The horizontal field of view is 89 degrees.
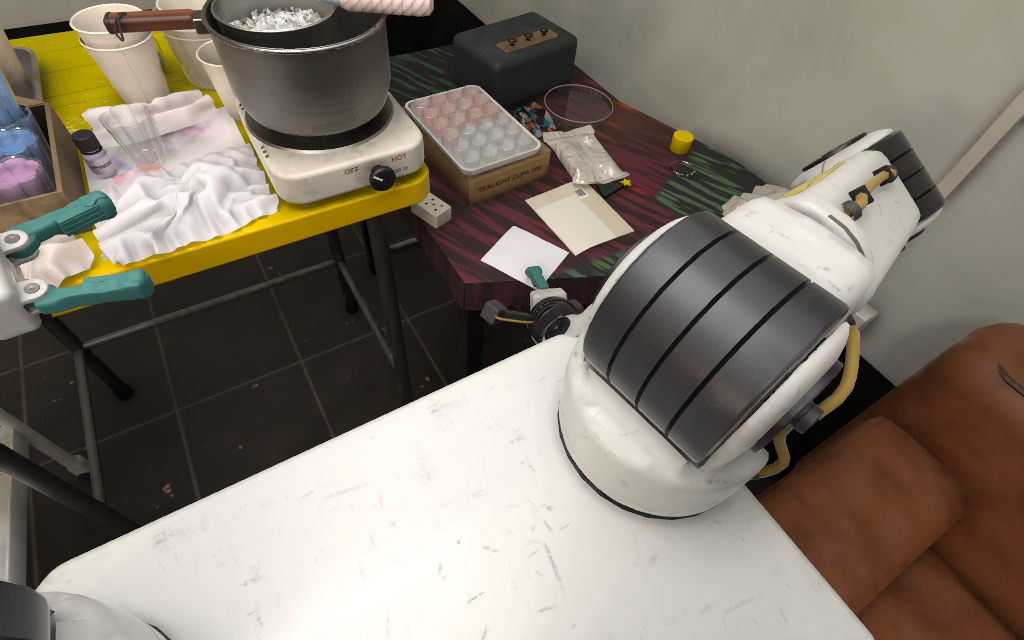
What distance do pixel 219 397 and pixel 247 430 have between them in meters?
0.126

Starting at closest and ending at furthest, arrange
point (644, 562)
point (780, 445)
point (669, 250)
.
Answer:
1. point (669, 250)
2. point (780, 445)
3. point (644, 562)

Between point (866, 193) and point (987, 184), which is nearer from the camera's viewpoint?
point (866, 193)

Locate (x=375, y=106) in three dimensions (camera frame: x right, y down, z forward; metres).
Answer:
(-0.153, -0.239, 0.581)

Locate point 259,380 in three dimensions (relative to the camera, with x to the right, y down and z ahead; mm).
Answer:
(-641, 154, 1321)

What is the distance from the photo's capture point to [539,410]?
36.1 cm

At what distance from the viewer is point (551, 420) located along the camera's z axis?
1.170 ft

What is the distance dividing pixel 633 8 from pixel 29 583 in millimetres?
1694

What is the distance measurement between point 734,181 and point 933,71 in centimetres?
32.2

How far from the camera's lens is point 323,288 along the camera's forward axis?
4.975ft

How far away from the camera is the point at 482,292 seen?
79.9 cm

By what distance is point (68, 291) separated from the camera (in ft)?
1.227

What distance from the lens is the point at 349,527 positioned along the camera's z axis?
0.305 meters

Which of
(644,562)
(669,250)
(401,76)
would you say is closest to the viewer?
(669,250)

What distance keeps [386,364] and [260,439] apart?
0.343 metres

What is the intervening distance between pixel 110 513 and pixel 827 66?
56.09 inches

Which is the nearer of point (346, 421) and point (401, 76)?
point (401, 76)

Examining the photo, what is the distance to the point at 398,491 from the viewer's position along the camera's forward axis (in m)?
0.320

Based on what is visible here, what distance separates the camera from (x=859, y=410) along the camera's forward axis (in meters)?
1.004

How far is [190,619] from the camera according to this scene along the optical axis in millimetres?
272

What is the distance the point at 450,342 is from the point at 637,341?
1213 millimetres

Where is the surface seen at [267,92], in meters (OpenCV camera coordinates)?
(-0.243, -0.227, 0.518)
